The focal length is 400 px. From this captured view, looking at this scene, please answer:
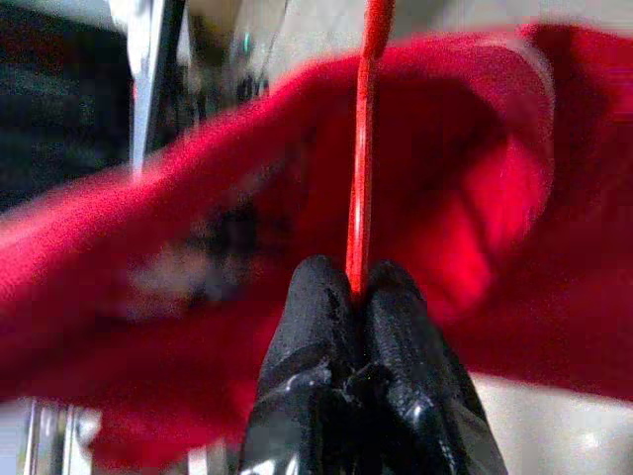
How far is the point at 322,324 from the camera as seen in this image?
0.067m

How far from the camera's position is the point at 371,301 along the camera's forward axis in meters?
0.076

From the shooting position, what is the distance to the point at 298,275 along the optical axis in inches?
3.15

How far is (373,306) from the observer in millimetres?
74

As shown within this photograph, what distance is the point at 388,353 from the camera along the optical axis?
6.4 cm

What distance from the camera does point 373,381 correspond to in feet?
0.203

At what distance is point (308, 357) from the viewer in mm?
62

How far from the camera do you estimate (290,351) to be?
0.064 metres

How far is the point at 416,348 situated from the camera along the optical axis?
0.212 feet
